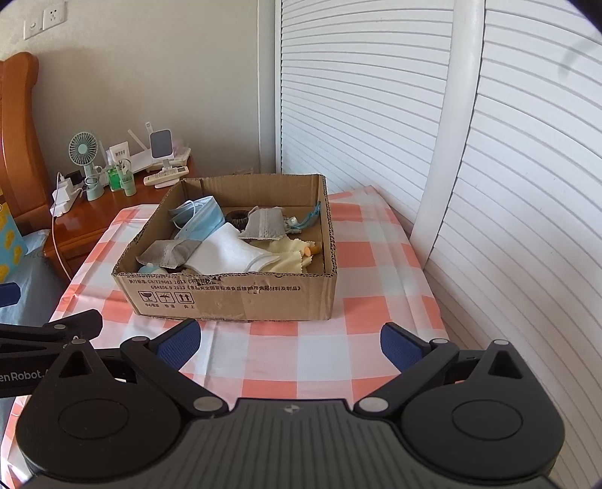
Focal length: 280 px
Question: The surface at [107, 344] from the surface at [238, 465], distance?
Answer: 33.9 centimetres

Question: I want to know how far the surface at [96, 113] is from the camera.
Answer: 68.7 centimetres

Question: does the camera sit more than 1.8 centimetres from the surface at [238, 465]
(yes/no)
Answer: yes

Question: Tell me which of the surface at [107, 344] and the surface at [172, 234] sits nearer to the lens.
Answer: the surface at [107, 344]

Question: What depth does the camera see the surface at [130, 173] at?
Answer: 64.8 centimetres

Question: distance the surface at [376, 332] and the surface at [444, 365]
Answer: 24.0 centimetres

